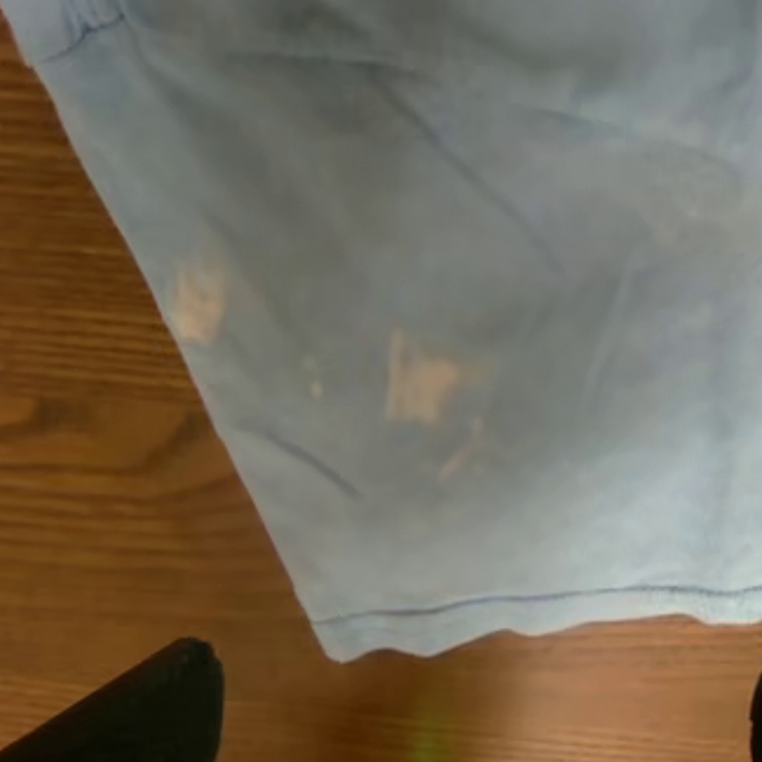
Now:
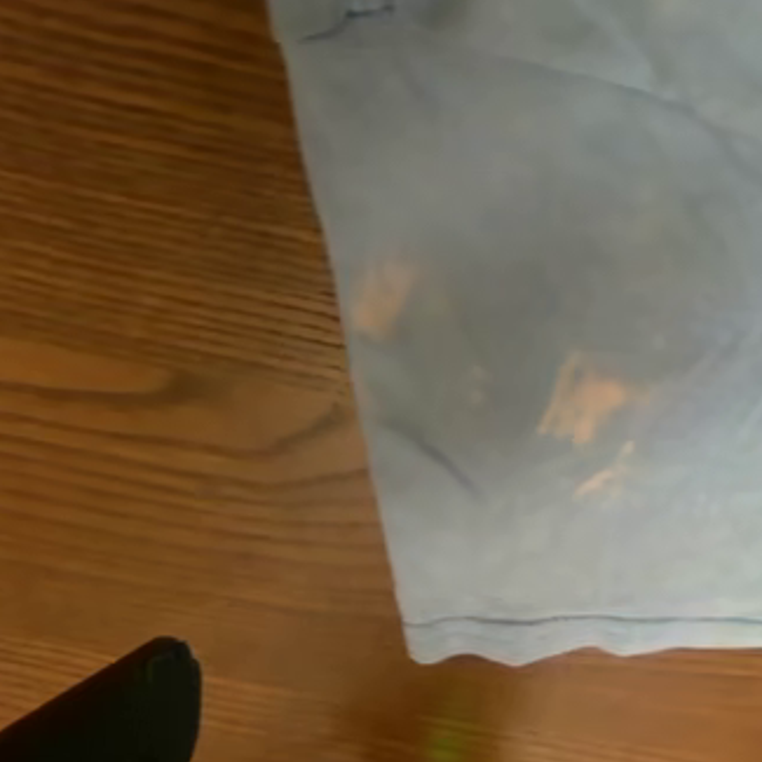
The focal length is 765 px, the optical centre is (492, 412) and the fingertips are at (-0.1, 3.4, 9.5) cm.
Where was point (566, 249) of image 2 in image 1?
[360, 230]
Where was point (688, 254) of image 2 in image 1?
[478, 220]
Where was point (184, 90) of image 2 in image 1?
out of view
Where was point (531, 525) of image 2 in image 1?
[407, 512]
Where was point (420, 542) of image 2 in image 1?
[307, 540]
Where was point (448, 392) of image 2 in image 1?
[289, 388]
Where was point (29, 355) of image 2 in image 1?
out of view
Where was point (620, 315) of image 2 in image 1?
[429, 289]
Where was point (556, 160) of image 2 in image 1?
[323, 144]
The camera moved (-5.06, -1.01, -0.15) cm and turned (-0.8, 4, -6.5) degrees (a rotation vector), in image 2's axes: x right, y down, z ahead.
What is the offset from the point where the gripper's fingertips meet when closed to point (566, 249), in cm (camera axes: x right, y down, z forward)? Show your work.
Match in image 1: (360, 230)
Lens distortion: small
Corrected for the turn = (360, 230) rotated by (0.8, -4, 6.5) degrees = (326, 199)
Parallax in x = 326 - 566 = -240 px
Pixels from centre = 326 - 492 = -166 px
Depth = (focal length * move right - pixels from centre * move ahead) / parallax = (765 * (-5.06) - (-166) * (-0.15)) / (-240) = (-3870.9 - 24.9) / (-240) = -3895.8 / (-240) = 16.2 cm
Right of the camera = (x - centre x) * depth / focal length = (566 - 492) * 16.2 / 765 = 1.6 cm
Down from the camera = (y - centre y) * depth / focal length = (249 - 412) * 16.2 / 765 = -3.5 cm
Offset = (right, down, depth) - fingertips = (1.6, -3.5, 16.2) - (-0.1, 3.4, 9.5) = (1.7, -6.9, 6.7) cm
Between the fingers? no
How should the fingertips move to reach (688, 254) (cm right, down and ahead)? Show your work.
Match in image 1: (478, 220)
Lens distortion: small
Corrected for the turn = (478, 220) rotated by (0.8, -4, 6.5) degrees = (447, 205)
Parallax in x = 447 - 688 = -241 px
Pixels from centre = 447 - 492 = -45 px
Depth = (focal length * move right - pixels from centre * move ahead) / parallax = (765 * (-5.06) - (-45) * (-0.15)) / (-241) = (-3870.9 - 6.75) / (-241) = -3877.65 / (-241) = 16.1 cm
Right of the camera = (x - centre x) * depth / focal length = (688 - 492) * 16.1 / 765 = 4.1 cm
Down from the camera = (y - centre y) * depth / focal length = (254 - 412) * 16.1 / 765 = -3.3 cm
Offset = (right, down, depth) - fingertips = (4.1, -3.3, 16.1) - (-0.1, 3.4, 9.5) = (4.2, -6.7, 6.6) cm
Between the fingers? no
